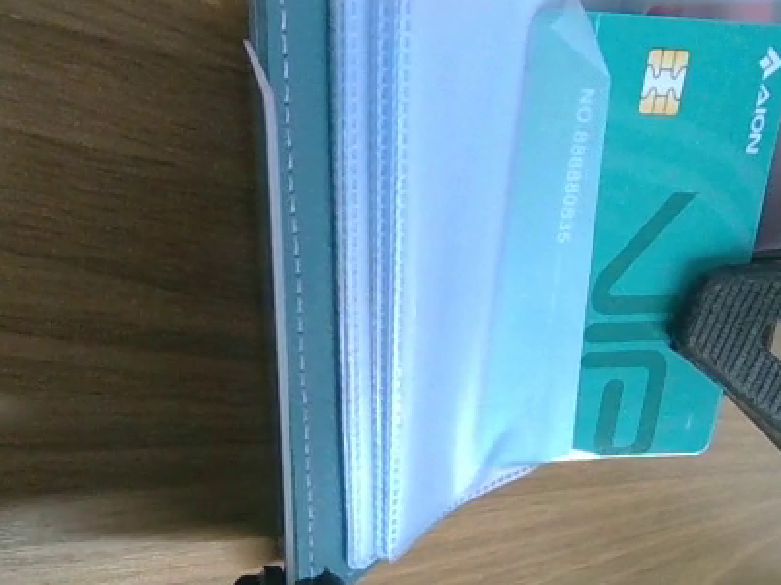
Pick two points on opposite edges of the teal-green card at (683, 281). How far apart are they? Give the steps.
Real size ≈ 8.5 cm
Edges: (676, 451), (695, 20)
Size in pixels = √((695 - 676)² + (451 - 20)²) = 431 px
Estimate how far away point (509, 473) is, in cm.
15.0
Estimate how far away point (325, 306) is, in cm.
11.4
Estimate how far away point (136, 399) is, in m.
0.112
